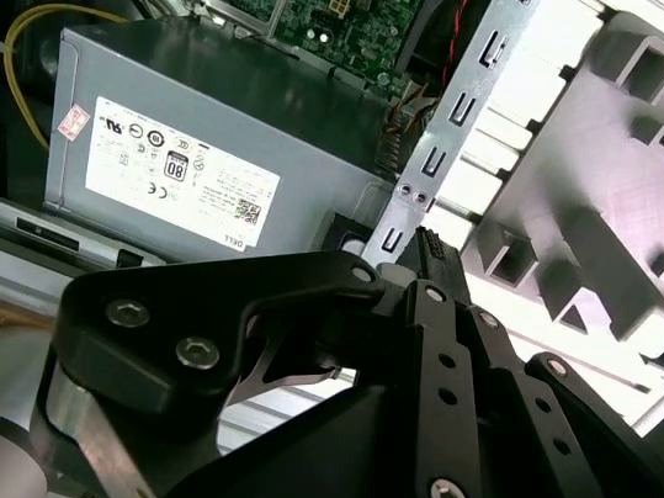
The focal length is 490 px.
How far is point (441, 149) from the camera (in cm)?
18.6
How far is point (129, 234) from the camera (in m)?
0.224
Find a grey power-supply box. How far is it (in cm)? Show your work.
Location: (203, 147)
Edge pixels: (53, 125), (374, 158)
Size in pixels = √((374 - 53)² + (158 - 125)²) = 323 px
Actual size ≈ 13.4 cm
Depth = focal length × actual size / size in pixels = 490 × 13.4 / 323 = 20.3 cm
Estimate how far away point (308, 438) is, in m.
0.073
